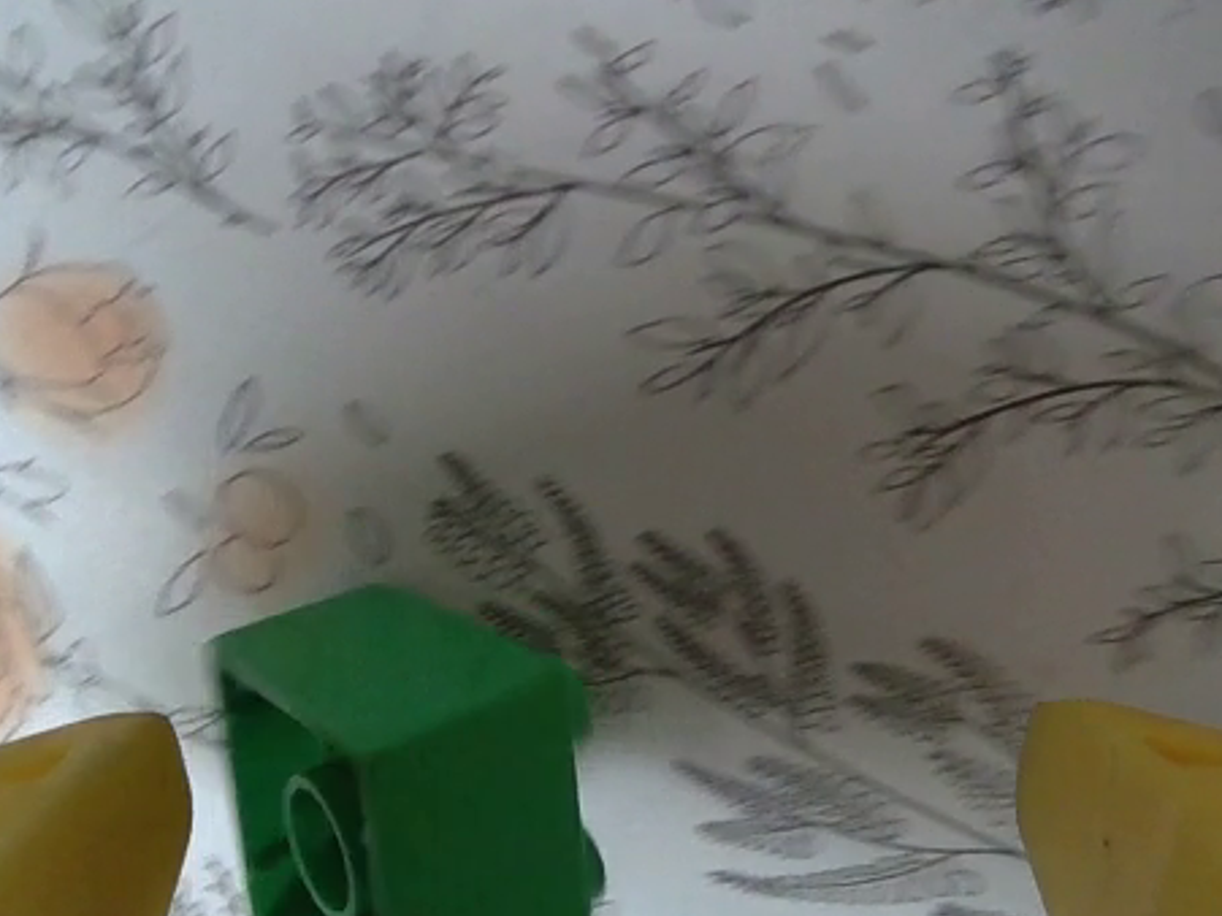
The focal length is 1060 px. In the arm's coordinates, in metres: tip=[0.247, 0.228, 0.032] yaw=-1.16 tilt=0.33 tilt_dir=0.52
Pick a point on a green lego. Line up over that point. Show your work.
Green lego: at (424, 863)
Going straight down, the gripper lands at: (603, 757)
Error right in the image ≈ -0.014 m
Error up in the image ≈ -0.004 m
Image right, in the arm's axes = (cos(yaw), sin(yaw)) = (cos(-1.16), sin(-1.16)) = (0.399, -0.917)
Image up, in the arm's axes = (-sin(yaw), cos(yaw)) = (0.917, 0.399)
Move = error right × image right + error up × image up = -0.014 × (0.399, -0.917) + (-0.004) × (0.917, 0.399) = (-0.009, 0.011) m
New position = tip + move = (0.247, 0.228) + (-0.009, 0.011) = (0.238, 0.239) m
Distance to move = √((-0.009)² + 0.011²) = 0.014 m
Already lined up (within 0.02 m)? 0.014 < 0.02, so yes
